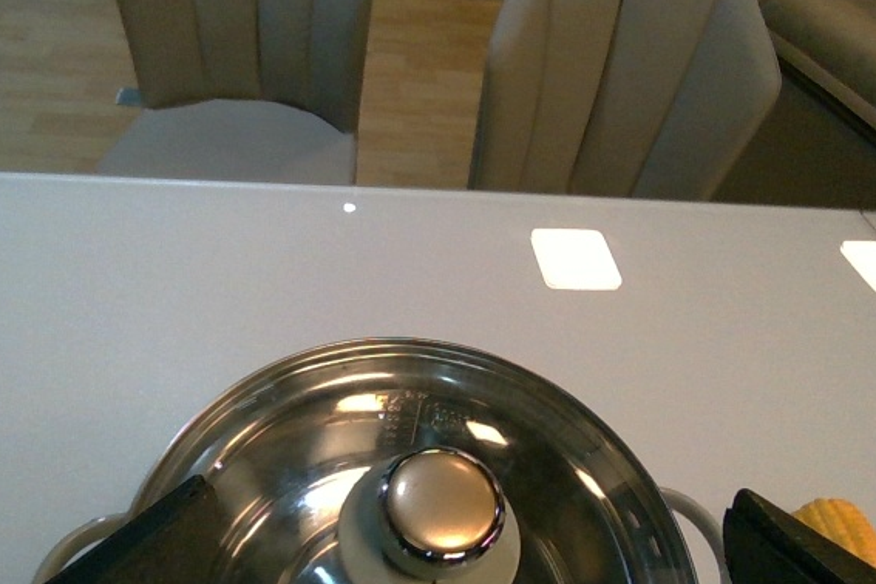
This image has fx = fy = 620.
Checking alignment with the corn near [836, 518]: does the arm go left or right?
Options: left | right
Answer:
right
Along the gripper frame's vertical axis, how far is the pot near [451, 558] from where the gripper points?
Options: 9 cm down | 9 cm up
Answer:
9 cm down
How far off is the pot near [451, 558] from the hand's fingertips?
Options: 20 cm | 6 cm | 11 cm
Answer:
11 cm
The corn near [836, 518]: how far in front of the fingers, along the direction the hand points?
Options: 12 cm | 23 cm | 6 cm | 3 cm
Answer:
23 cm
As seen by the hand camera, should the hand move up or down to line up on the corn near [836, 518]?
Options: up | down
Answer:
down
